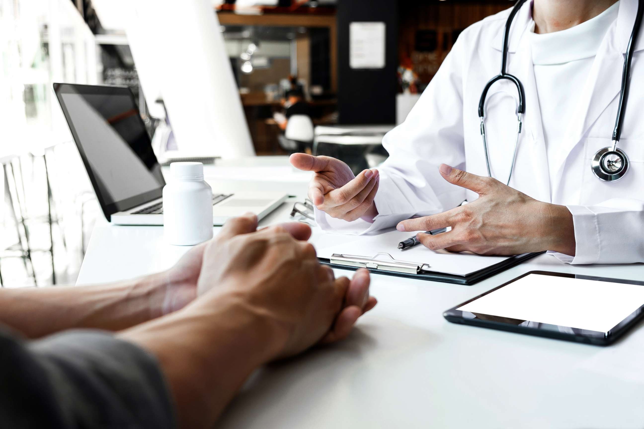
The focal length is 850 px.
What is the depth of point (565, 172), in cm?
125.3
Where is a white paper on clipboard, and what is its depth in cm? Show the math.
Pixel: (404, 255)
Opposite edges: (311, 240), (508, 257)
Size in pixels = √((508 - 311)² + (257 - 240)²) = 198 px
Actual size ≈ 24.0 cm
Depth = focal length × actual size / size in pixels = 850 × 24.0 / 198 = 103.0 cm
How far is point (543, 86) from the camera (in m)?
1.301
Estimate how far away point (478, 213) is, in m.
1.041
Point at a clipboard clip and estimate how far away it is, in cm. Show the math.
Pixel: (378, 263)
Opposite edges: (330, 258), (428, 267)
Size in pixels = √((428 - 330)² + (267 - 258)²) = 98 px
Actual size ≈ 11.2 cm
Depth = focal length × actual size / size in pixels = 850 × 11.2 / 98 = 97.1 cm
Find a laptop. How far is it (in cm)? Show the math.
Pixel: (133, 159)
Opposite edges: (53, 89), (260, 219)
Size in pixels = √((260 - 53)² + (219 - 89)²) = 244 px
Actual size ≈ 37.7 cm
Depth = focal length × actual size / size in pixels = 850 × 37.7 / 244 = 131.3 cm
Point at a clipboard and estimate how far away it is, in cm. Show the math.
Pixel: (419, 269)
Opposite edges: (321, 261), (539, 253)
Size in pixels = √((539 - 321)² + (261 - 253)²) = 218 px
Actual size ≈ 24.7 cm
Depth = focal length × actual size / size in pixels = 850 × 24.7 / 218 = 96.3 cm
